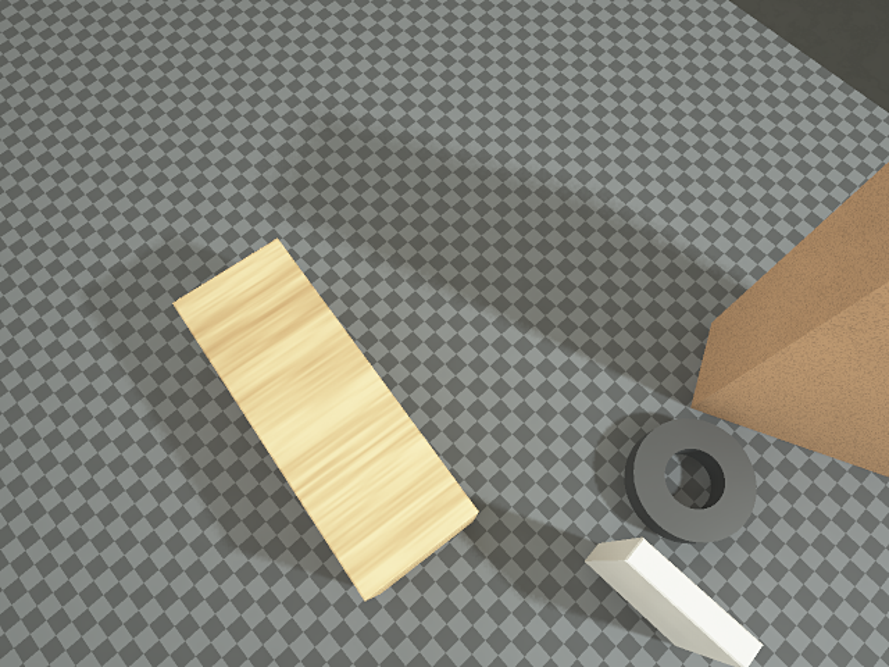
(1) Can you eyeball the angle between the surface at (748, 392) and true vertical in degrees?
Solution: 0
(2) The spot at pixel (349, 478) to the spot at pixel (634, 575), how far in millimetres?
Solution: 132
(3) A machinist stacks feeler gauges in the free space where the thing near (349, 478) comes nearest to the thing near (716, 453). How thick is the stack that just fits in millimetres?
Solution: 88
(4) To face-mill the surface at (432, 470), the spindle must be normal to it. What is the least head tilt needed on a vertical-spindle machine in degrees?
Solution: 0
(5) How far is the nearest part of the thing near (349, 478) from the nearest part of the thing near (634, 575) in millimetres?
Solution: 63
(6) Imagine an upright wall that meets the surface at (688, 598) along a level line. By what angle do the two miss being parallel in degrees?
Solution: 90
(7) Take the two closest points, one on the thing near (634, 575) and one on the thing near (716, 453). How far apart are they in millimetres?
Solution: 25
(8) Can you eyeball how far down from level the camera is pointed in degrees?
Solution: 70
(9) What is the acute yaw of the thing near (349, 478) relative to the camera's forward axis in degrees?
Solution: 37
